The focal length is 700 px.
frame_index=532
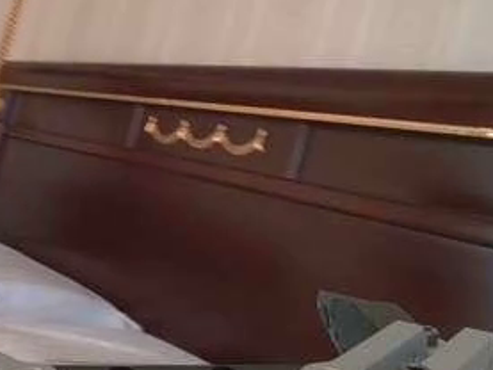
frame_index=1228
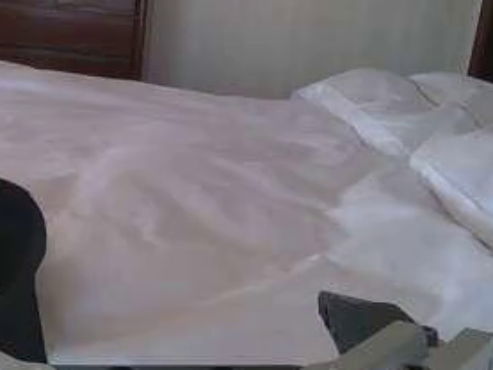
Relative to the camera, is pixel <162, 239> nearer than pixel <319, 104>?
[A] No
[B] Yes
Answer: [B]
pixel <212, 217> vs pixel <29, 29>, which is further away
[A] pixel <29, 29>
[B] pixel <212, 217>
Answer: [A]
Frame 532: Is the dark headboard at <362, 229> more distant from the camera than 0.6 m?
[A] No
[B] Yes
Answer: [B]
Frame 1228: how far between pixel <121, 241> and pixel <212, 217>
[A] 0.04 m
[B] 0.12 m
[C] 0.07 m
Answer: [B]
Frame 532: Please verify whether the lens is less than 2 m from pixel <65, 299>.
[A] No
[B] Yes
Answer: [B]
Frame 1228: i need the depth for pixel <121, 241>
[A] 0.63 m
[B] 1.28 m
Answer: [A]
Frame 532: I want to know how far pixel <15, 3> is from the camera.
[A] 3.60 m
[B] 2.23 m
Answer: [B]
